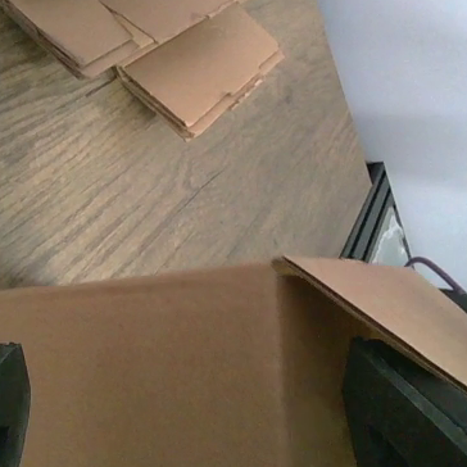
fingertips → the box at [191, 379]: 5 millimeters.
